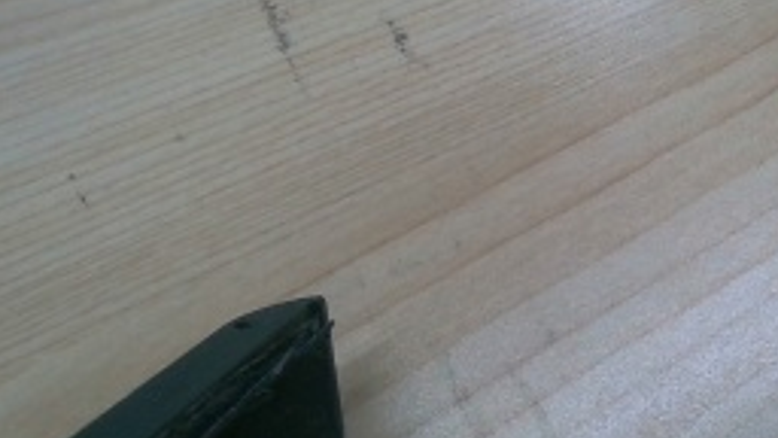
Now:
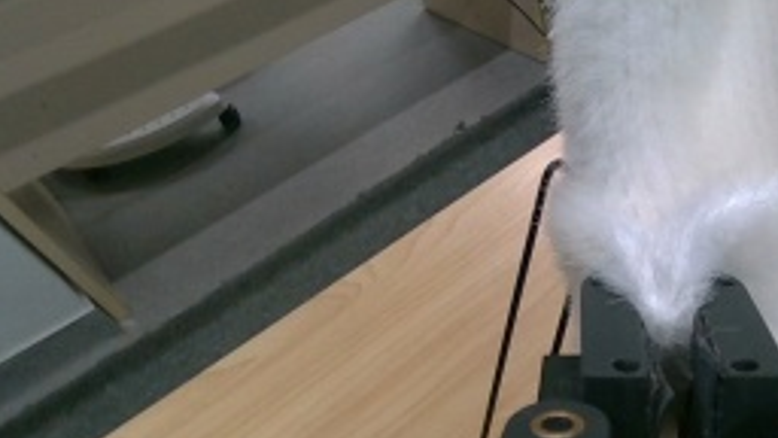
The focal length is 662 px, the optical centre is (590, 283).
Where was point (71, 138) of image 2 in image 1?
out of view
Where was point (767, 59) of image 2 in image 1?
out of view
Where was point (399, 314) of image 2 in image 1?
out of view
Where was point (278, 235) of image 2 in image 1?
out of view
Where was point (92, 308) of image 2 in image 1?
out of view
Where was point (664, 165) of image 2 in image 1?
out of view
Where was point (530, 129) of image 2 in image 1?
out of view
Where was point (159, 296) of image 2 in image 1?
out of view
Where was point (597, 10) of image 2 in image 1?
out of view
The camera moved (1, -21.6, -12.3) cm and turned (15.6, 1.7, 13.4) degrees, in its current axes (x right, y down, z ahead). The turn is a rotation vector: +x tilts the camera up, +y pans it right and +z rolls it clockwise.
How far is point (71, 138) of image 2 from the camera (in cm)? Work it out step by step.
Match in image 1: out of view, so can't triangulate
Depth by eye ≈ 110.7 cm
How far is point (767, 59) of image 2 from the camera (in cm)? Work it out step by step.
Match in image 1: out of view, so can't triangulate
Depth by eye ≈ 10.3 cm
